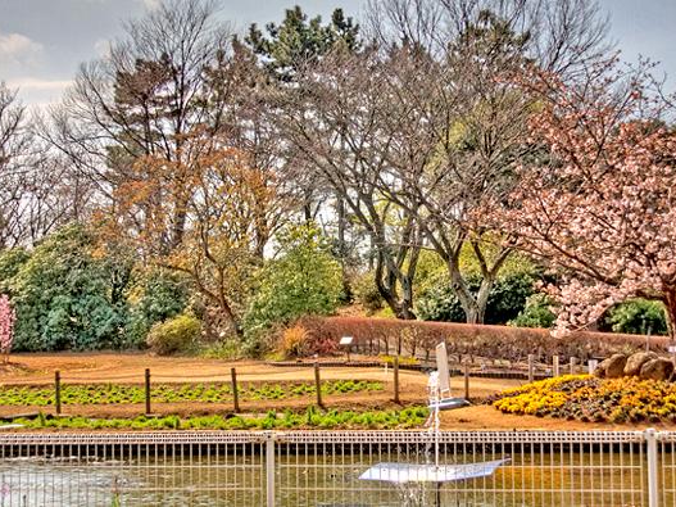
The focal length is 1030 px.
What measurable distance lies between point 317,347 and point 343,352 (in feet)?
2.43

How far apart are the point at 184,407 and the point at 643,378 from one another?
26.3 ft

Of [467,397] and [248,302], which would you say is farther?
[248,302]

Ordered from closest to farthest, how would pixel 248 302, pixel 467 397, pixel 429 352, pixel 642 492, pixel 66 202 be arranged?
pixel 642 492, pixel 467 397, pixel 429 352, pixel 248 302, pixel 66 202

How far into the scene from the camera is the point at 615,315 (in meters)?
31.5

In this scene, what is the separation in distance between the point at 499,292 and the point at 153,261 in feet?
38.9

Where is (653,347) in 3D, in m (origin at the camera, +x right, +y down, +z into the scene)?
(8.17, 2.42, 26.94)

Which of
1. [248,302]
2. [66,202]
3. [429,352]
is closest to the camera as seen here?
[429,352]

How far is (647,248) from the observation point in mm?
17983

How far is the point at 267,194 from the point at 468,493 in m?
25.3

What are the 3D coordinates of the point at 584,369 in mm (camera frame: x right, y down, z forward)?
(6260, 2935, 26421)

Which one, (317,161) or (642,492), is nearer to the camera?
(642,492)

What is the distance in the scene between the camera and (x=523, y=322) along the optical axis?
31254 mm

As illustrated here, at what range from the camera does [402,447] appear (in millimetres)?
13727

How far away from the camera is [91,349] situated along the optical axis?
36484 mm

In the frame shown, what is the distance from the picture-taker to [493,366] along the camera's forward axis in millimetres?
25677

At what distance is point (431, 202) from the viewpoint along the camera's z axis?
32804 mm

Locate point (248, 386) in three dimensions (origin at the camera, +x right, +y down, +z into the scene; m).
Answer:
(-1.84, 2.74, 21.19)

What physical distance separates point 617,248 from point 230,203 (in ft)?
60.0

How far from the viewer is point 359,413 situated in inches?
694

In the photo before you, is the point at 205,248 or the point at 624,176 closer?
the point at 624,176

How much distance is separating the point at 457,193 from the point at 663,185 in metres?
11.4

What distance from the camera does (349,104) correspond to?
3273 cm
